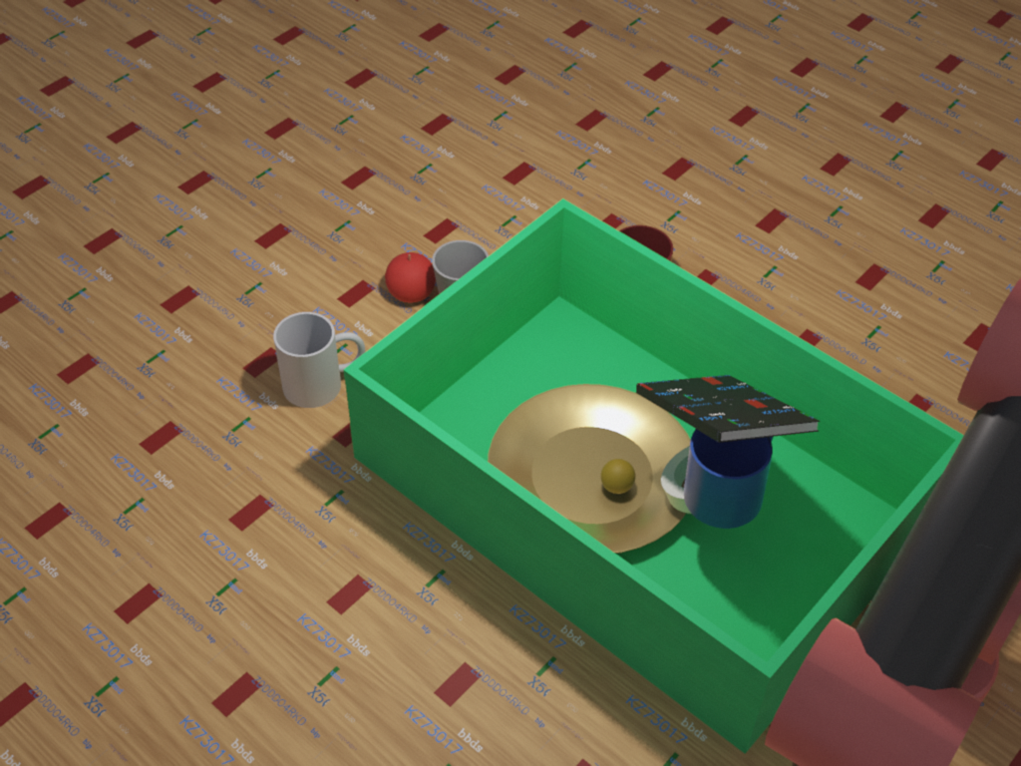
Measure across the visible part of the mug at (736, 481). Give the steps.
Actual span: about 8.7 cm
Edges: (686, 474), (765, 485)
Apparent span = sqrt((765 - 686)^2 + (485 - 474)^2) = 80 px
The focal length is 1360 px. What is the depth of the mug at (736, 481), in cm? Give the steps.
Distance = focal length * actual span / apparent span = 1360 * 8.7 / 80 = 147.9 cm
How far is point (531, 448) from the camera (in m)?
1.721
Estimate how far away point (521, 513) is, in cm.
149.4
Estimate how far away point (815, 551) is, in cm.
163.4
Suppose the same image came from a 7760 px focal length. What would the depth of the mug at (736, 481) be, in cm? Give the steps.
Distance = focal length * actual span / apparent span = 7760 * 8.7 / 80 = 843.9 cm
